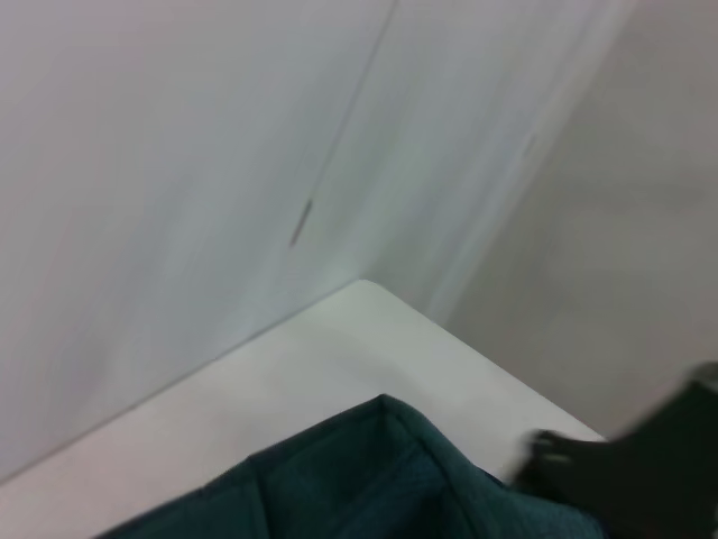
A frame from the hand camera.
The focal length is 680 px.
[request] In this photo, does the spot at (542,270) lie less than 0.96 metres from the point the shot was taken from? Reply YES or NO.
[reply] NO
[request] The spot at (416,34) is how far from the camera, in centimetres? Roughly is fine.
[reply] ~52 centimetres
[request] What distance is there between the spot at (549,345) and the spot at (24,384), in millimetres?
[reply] ~1464 millimetres
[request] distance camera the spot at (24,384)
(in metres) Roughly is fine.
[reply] ~0.37 metres
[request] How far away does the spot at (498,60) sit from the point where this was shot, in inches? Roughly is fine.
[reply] ~29 inches
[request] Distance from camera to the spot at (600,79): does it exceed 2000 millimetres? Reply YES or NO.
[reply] NO
